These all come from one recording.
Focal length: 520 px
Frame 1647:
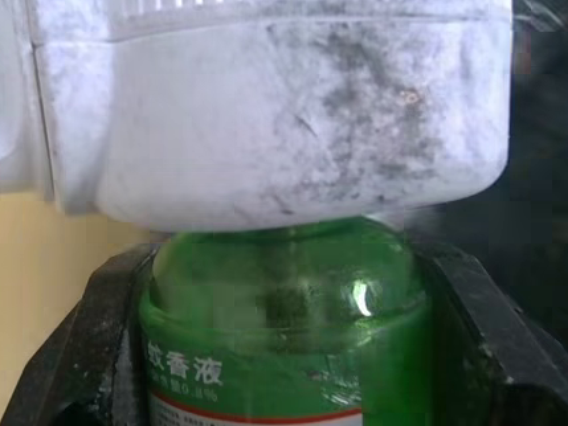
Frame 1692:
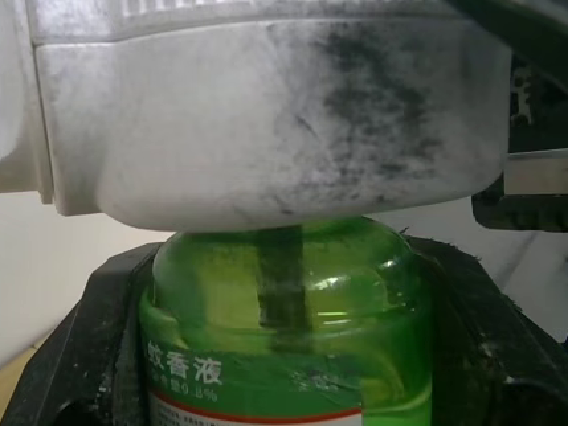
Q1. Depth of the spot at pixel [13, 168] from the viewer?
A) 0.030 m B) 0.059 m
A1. B

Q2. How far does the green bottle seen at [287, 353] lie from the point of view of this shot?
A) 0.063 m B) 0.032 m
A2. A

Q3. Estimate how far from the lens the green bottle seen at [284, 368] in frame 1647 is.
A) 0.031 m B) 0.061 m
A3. B

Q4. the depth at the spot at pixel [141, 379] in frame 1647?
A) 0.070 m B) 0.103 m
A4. A

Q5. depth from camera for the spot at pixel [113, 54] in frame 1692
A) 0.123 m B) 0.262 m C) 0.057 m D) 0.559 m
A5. C

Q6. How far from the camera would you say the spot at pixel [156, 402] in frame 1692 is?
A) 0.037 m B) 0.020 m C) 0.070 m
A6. C

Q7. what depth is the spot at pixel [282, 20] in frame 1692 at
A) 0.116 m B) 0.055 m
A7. B

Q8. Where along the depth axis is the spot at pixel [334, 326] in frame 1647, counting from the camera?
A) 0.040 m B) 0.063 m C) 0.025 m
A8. B

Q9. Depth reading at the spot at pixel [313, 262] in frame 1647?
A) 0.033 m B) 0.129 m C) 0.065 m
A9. C

